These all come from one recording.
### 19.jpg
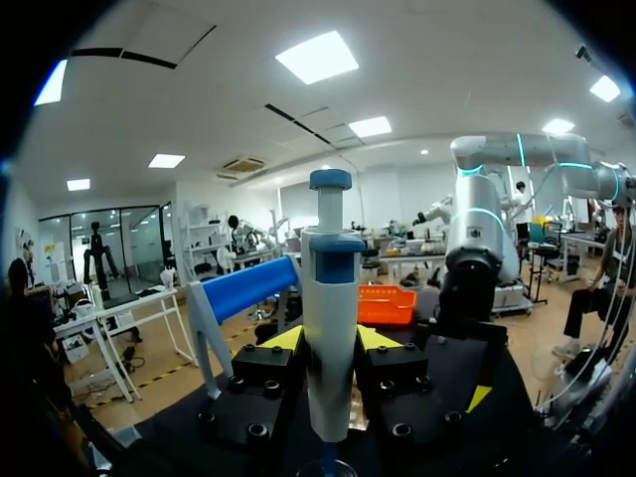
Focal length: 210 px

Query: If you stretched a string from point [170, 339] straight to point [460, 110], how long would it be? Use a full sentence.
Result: The estimated distance from point [460, 110] to point [170, 339] is 16.4 feet.
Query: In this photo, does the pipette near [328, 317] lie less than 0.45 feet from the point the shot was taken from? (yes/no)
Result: Yes
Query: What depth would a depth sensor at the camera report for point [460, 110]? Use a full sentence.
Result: Point [460, 110] lies at roughly 7.0 feet from the camera.
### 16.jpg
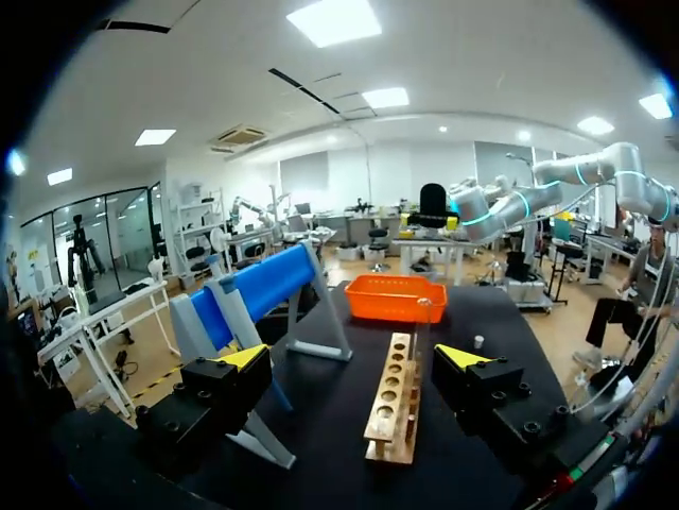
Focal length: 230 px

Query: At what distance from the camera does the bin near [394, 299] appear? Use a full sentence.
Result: The bin near [394, 299] lies at roughly 2.0 feet from the camera.
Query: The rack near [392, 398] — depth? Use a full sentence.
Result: The picture puts the rack near [392, 398] at a depth of 0.9 feet.
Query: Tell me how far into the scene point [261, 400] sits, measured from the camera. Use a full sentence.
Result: The distance from the camera to point [261, 400] is 1.2 feet.
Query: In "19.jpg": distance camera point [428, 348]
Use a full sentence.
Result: Point [428, 348] is at a depth of 1.5 feet.
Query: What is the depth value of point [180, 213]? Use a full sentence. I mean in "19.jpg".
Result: From the lens, point [180, 213] is about 12.7 feet away.
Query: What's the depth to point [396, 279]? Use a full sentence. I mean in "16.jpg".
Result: Along the camera's viewing axis, point [396, 279] is 2.4 feet out.
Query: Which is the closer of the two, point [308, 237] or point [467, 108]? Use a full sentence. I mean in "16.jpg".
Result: Comparing point [308, 237] and point [467, 108], the smaller distance from the camera belongs to point [308, 237].
